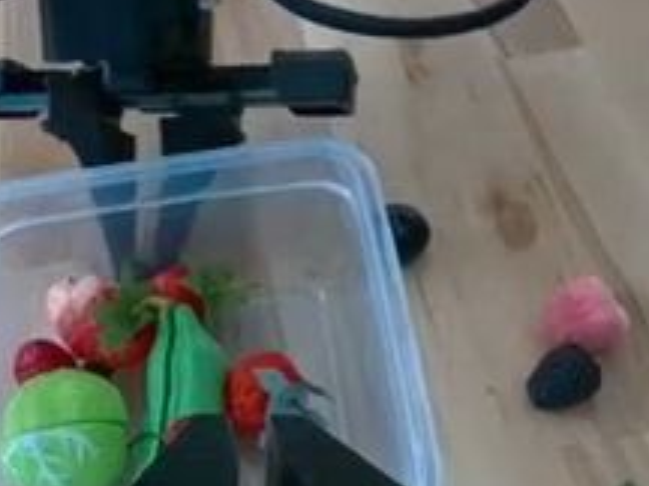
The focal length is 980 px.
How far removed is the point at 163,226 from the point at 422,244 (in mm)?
109

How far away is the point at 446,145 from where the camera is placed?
461mm

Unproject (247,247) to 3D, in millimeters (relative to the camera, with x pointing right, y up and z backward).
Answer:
(-34, -2, -421)

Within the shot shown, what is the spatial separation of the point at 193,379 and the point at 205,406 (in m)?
0.011

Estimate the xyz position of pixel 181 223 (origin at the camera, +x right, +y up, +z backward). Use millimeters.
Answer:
(-61, 8, -408)

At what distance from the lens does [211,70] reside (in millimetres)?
403

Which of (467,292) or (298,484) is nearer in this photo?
(298,484)

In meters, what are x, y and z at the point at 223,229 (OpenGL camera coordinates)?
(-0.044, 0.006, -0.412)

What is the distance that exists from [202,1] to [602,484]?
0.241 metres

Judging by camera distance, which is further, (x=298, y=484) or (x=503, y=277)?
(x=503, y=277)

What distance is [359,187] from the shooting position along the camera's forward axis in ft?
1.265

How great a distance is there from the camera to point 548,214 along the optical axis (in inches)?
17.11

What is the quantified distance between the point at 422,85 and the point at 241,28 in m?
0.109

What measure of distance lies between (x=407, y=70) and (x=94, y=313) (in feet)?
0.687

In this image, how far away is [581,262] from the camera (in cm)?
41.8

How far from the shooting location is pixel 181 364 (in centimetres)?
36.1

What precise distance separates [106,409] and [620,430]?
7.40 inches

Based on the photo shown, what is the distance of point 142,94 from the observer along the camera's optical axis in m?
0.389

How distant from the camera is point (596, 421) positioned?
37.3cm

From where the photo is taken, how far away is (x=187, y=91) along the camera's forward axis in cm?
39.6
